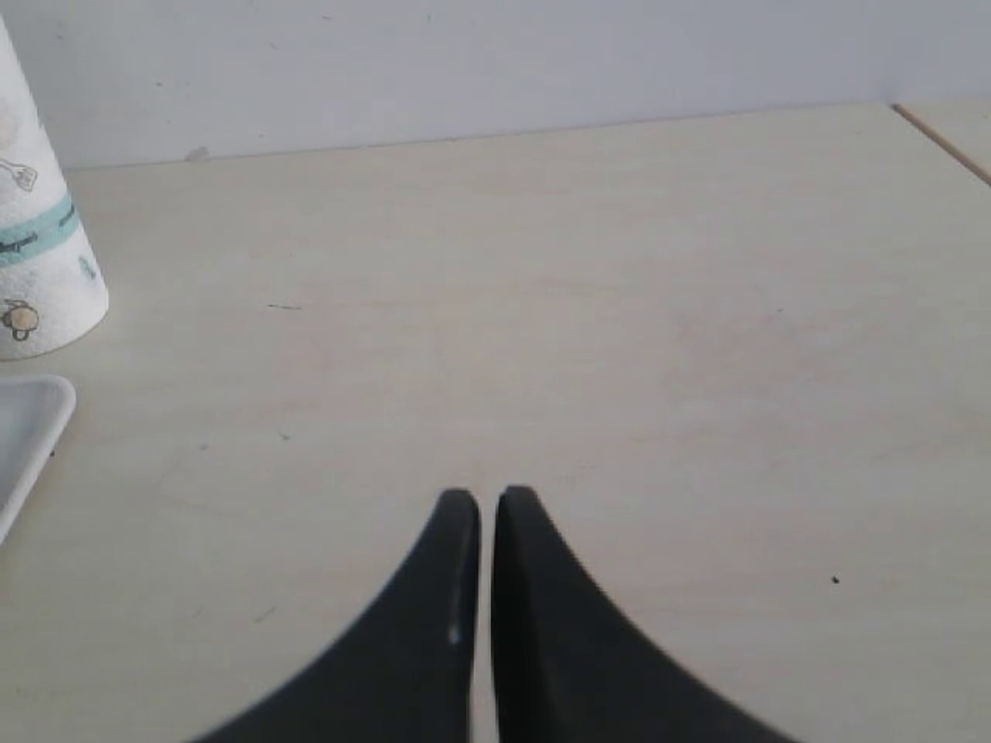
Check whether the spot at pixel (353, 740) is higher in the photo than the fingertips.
no
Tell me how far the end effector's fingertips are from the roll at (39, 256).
0.399m
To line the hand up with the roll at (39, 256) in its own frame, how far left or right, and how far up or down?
left by 0.245m; down by 0.033m
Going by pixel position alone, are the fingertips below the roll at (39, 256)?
yes
